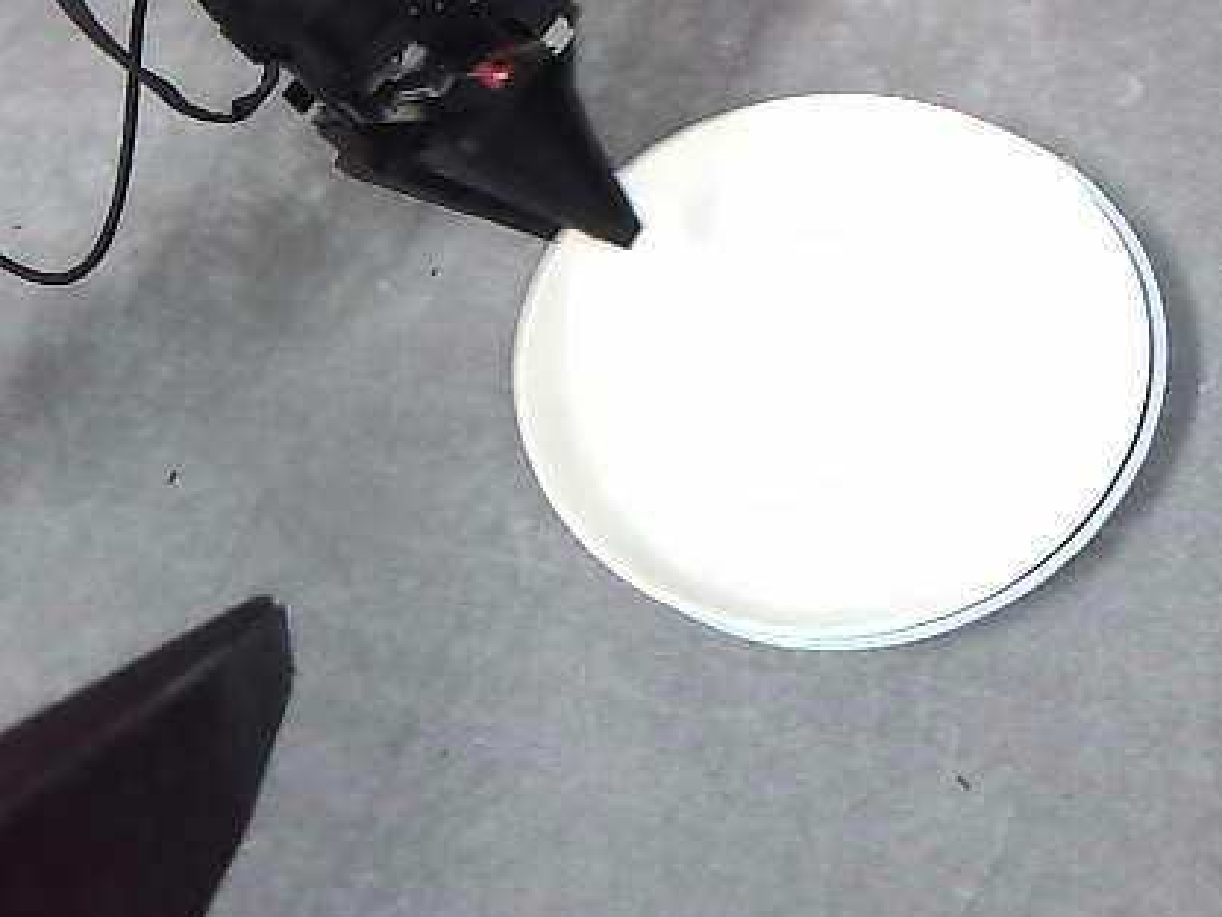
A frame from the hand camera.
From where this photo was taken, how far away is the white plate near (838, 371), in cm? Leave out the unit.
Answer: 45.4
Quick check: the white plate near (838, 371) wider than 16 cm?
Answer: yes
